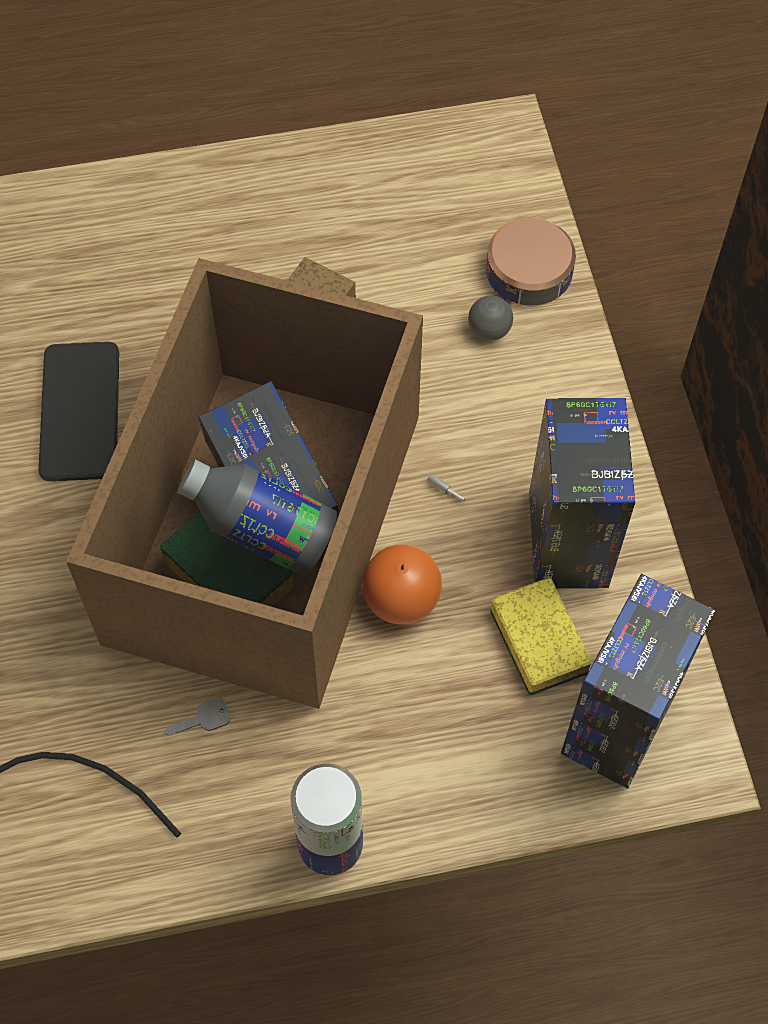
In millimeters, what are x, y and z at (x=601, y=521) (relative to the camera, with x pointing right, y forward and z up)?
(176, 1298, -8)

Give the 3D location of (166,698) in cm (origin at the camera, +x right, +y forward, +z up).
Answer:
(-18.6, 136.8, -15.9)

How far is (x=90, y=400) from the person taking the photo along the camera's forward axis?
1493mm

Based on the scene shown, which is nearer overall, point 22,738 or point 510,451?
point 22,738

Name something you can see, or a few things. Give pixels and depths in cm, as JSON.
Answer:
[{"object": "bottle", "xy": [261, 513], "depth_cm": 125.7}, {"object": "can", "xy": [530, 261], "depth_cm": 153.4}]

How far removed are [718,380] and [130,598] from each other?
3.617 feet

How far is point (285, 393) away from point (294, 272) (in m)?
0.117

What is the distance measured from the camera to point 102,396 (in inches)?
58.86

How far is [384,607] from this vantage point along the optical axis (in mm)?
1358

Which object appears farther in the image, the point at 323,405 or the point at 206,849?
the point at 323,405

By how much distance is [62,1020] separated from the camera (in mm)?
1889

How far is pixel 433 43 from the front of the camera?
2581 millimetres

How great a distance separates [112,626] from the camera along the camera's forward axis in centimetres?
133.8

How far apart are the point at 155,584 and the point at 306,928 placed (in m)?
0.842

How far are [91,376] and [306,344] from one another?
22.4cm

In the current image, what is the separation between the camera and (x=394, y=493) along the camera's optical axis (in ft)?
4.787

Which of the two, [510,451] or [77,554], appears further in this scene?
[510,451]

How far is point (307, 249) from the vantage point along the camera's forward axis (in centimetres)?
158.2
